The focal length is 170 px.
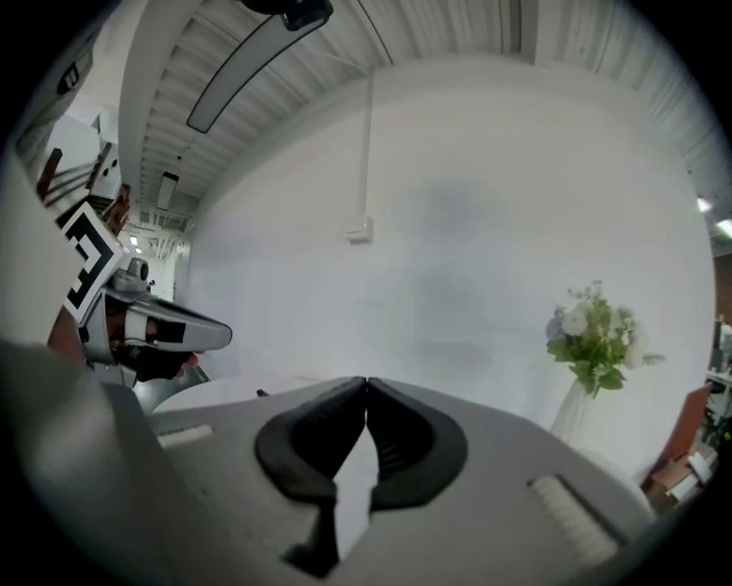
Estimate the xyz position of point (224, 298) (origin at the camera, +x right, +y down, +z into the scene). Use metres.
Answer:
(-1.088, 0.054, 1.085)

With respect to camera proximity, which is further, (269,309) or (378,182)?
(269,309)

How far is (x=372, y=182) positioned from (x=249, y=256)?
0.85 meters

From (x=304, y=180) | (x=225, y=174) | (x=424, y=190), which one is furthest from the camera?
(x=225, y=174)

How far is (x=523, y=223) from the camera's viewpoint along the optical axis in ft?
1.27

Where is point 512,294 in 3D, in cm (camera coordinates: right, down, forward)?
(40.1, 1.0, 39.7)

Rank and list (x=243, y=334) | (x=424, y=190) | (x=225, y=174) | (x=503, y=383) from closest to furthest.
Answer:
(x=503, y=383)
(x=424, y=190)
(x=243, y=334)
(x=225, y=174)

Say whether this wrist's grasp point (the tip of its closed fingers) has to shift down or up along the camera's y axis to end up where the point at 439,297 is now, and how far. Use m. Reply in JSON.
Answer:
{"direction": "up", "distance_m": 0.036}

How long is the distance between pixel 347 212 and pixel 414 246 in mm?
310

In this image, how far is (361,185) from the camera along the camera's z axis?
62.3 centimetres

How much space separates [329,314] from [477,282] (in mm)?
512

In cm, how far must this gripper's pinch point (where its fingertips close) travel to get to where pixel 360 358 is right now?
50.6

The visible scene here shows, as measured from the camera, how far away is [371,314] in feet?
1.89

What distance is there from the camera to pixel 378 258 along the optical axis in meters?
0.58

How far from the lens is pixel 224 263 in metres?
1.12

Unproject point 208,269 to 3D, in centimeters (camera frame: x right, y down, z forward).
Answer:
(-154.4, -20.9, 131.1)

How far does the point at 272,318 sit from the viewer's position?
79.8 centimetres

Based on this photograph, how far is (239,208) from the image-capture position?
109.5 cm

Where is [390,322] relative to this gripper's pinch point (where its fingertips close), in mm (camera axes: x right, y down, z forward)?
(78, 47, 438)

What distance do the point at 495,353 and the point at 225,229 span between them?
6.208 feet

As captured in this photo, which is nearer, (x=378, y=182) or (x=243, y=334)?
(x=378, y=182)

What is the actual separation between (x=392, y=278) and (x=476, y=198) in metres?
0.37

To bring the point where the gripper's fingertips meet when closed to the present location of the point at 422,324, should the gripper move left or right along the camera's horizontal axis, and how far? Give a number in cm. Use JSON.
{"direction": "right", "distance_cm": 17.0}

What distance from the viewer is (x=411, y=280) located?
1.722 feet

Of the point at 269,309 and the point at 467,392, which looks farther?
the point at 269,309

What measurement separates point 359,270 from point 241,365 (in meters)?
1.04

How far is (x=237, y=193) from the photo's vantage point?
45.61 inches
